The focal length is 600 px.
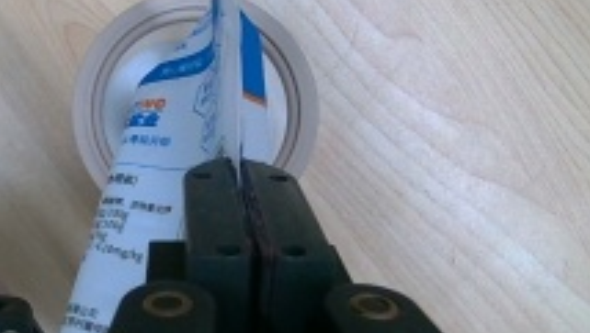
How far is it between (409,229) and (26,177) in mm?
185

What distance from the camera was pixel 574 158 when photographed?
321 mm

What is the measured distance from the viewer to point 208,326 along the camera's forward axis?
67 millimetres

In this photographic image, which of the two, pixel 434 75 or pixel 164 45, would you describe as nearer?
pixel 164 45

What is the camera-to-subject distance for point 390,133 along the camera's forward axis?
0.302 meters

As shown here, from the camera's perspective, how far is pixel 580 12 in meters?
0.324

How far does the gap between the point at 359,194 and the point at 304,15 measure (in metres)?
0.090

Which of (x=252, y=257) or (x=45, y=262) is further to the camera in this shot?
(x=45, y=262)

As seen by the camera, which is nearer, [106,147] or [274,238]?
[274,238]

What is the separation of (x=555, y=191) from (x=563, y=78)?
0.181ft

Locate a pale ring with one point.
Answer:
(296,114)

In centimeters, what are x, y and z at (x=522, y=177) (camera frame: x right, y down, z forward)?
(10.8, 0.6, 31.5)

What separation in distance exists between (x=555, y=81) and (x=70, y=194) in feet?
0.790

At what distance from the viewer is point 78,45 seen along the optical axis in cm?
27.1

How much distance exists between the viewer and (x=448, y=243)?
1.006ft

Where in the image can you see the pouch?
(153, 218)

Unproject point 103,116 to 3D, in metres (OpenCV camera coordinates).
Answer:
(-0.061, -0.016, 0.186)

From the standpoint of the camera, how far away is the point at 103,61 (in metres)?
0.184

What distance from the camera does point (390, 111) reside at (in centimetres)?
30.2
